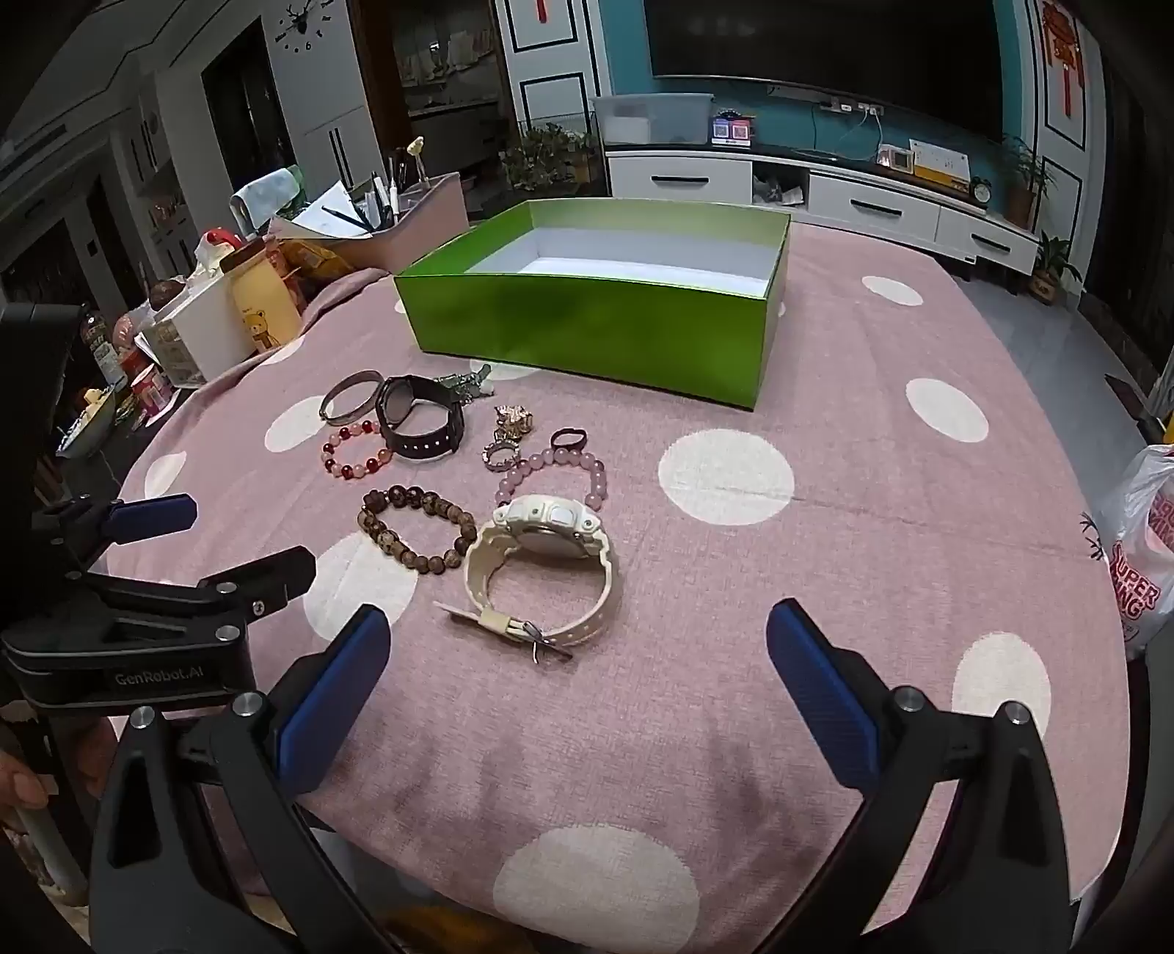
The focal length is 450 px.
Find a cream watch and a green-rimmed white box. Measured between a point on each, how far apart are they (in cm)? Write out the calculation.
Cream watch: at (544, 525), depth ~ 17.9 cm
Green-rimmed white box: at (654, 293), depth ~ 23.2 cm
Gap in the image plane ~ 13.2 cm
Depth gap = 23.2 - 17.9 = 5.3 cm
Total distance = sqrt(gap in the image plane**2 + depth gap**2) = sqrt(13.2**2 + 5.3**2) = 14.2 cm
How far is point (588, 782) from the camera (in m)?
0.139
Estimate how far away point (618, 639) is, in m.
0.179
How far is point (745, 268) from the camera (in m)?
0.377
